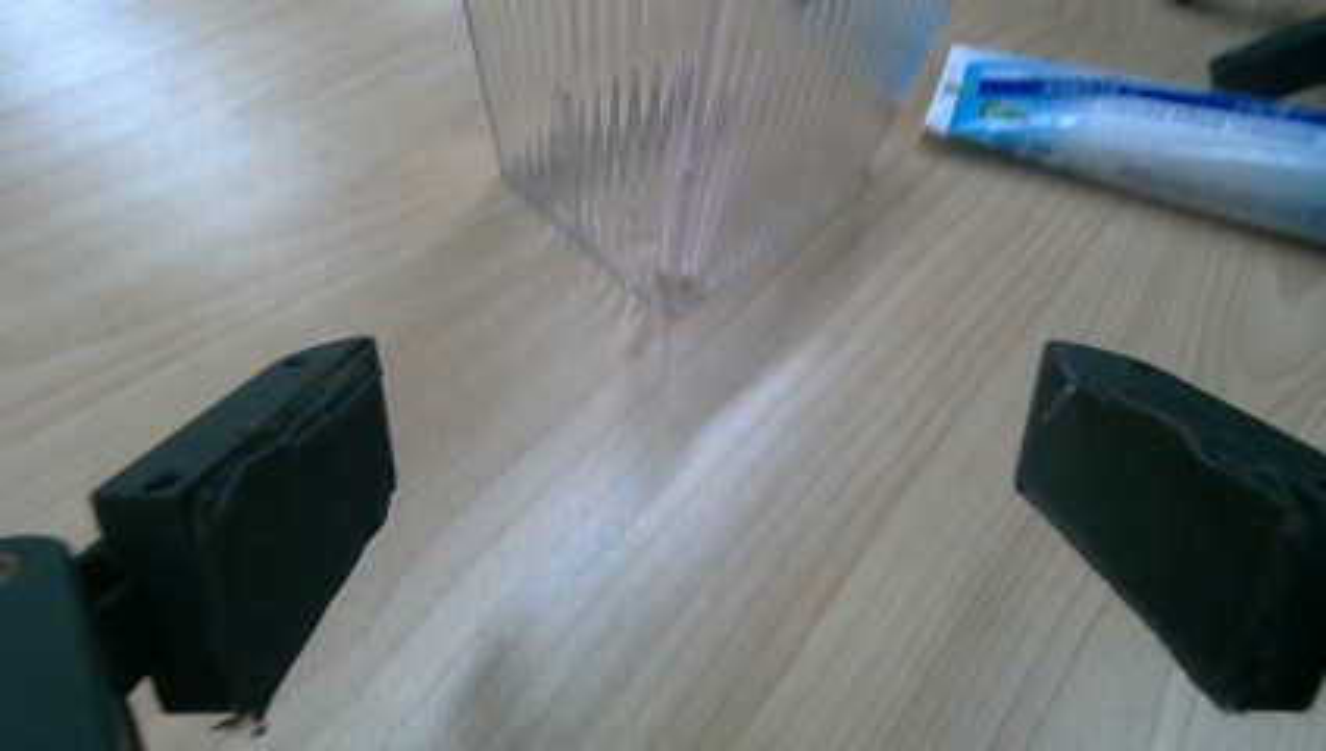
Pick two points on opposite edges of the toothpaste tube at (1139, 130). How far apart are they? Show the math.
Real size ~ 3.6 cm
Opposite edges: (1123, 188), (1153, 82)
Size in pixels = sqrt((1153 - 1123)**2 + (188 - 82)**2) = 110 px
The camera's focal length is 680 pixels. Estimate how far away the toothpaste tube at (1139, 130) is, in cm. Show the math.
Distance = focal length * real size / size in pixels = 680 * 3.6 / 110 = 22.3 cm
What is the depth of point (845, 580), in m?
0.155
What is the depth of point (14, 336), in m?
0.170
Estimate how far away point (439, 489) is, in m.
0.159
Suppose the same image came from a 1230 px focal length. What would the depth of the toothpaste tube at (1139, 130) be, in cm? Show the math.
Distance = focal length * real size / size in pixels = 1230 * 3.6 / 110 = 40.3 cm
